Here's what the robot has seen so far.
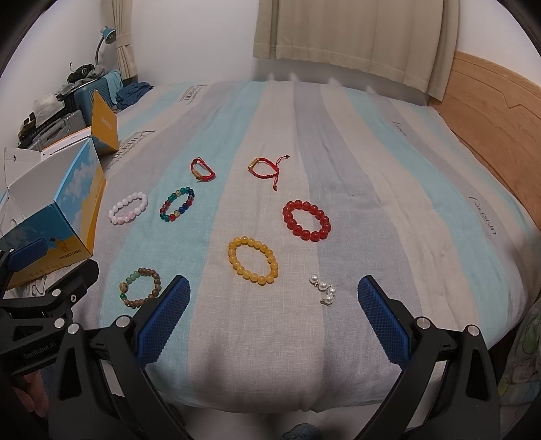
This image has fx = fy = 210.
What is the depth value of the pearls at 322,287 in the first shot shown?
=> about 23.7 cm
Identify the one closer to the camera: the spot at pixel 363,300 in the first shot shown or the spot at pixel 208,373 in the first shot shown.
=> the spot at pixel 363,300 in the first shot shown
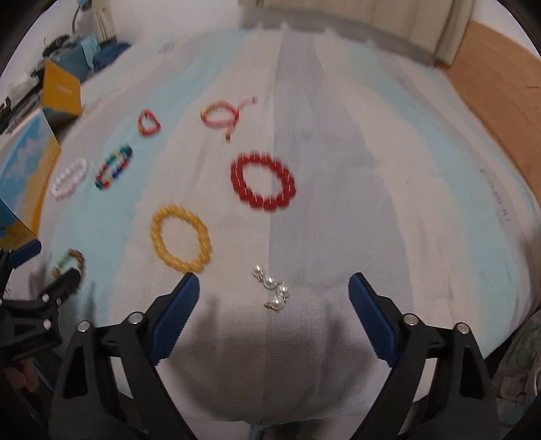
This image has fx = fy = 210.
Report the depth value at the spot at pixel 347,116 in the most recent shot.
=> about 31.5 cm
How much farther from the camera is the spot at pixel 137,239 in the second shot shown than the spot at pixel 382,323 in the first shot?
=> 9.7 cm
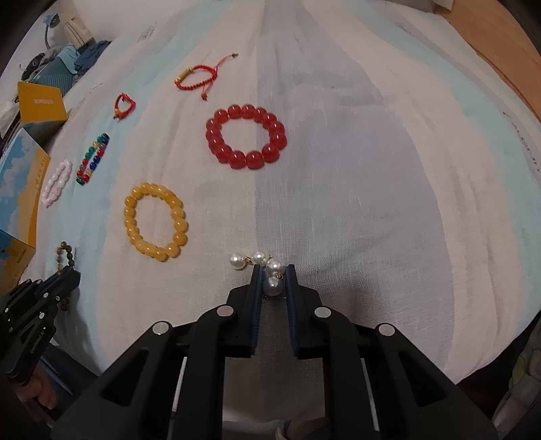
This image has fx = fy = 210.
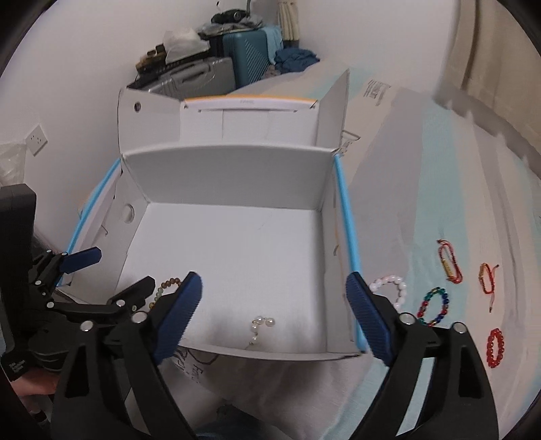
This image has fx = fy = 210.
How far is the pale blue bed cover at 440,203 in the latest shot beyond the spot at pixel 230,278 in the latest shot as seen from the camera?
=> about 8.4 cm
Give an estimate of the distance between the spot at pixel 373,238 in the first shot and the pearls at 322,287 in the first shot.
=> about 12.2 cm
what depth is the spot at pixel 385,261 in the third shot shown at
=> about 12.3 cm
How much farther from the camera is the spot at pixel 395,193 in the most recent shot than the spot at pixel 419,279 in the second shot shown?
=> 19.7 cm
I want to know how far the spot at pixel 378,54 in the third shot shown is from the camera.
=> about 23.5 cm
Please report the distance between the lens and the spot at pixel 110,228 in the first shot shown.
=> about 26.9 cm
